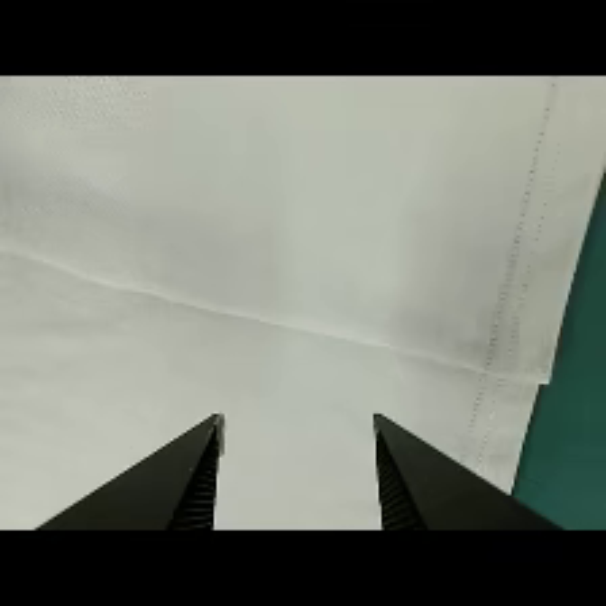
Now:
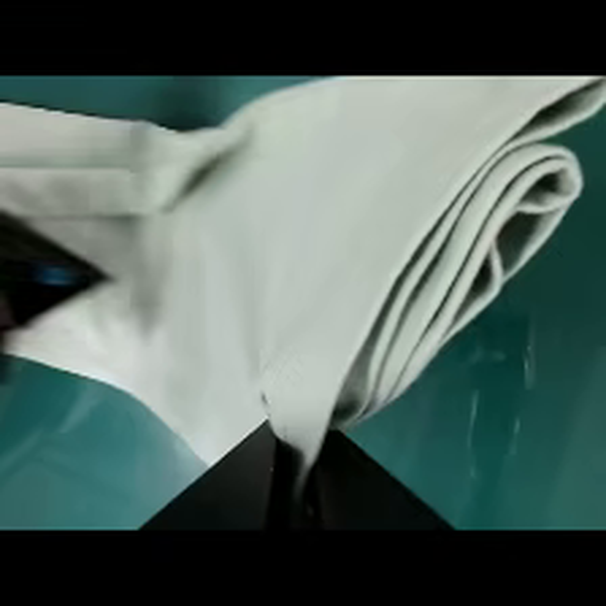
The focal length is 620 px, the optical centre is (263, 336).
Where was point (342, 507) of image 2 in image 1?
on the gripper
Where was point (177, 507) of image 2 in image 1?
on the gripper
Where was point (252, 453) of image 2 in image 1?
on the gripper
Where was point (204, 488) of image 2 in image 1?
on the gripper
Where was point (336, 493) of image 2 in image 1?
on the gripper
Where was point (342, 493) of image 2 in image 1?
on the gripper
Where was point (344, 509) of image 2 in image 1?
on the gripper
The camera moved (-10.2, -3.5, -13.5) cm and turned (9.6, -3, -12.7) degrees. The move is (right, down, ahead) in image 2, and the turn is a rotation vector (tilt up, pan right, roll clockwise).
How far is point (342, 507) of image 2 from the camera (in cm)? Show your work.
In image 1: it moves with the camera, so can't triangulate
Estimated depth: about 11.7 cm
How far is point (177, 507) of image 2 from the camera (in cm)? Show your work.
In image 1: it moves with the camera, so can't triangulate
Estimated depth: about 11.5 cm
